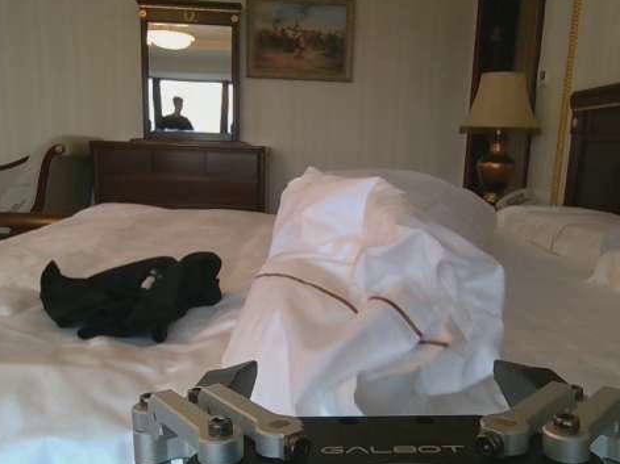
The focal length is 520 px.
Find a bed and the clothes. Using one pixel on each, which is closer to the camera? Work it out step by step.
Bed: pixel (4, 391), depth ≈ 56.9 cm
Clothes: pixel (129, 296), depth ≈ 86.3 cm
Compare the depths: 56.9 < 86.3
Answer: bed
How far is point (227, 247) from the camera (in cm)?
137.3
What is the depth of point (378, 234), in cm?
58.5
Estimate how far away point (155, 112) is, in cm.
387.1
